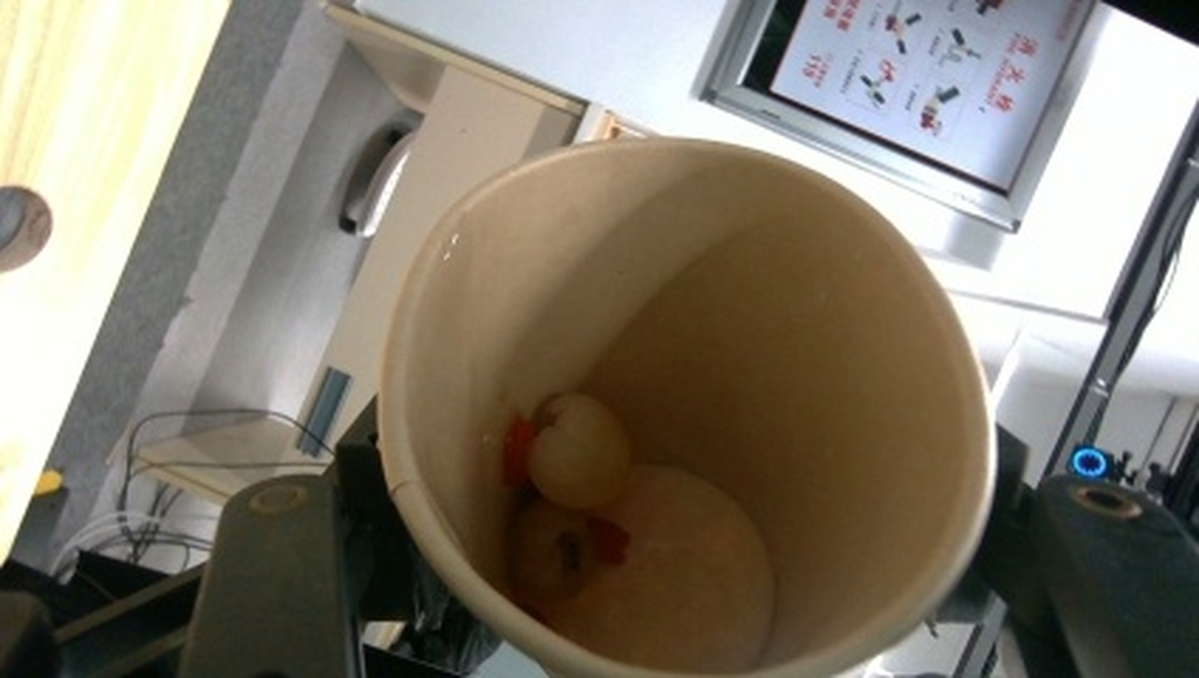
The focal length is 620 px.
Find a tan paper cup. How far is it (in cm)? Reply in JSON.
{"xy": [660, 275], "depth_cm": 12.4}
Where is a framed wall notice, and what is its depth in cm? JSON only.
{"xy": [926, 86], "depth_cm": 142.3}
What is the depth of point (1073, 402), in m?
1.54
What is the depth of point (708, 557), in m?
0.14
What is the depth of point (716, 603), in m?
0.13
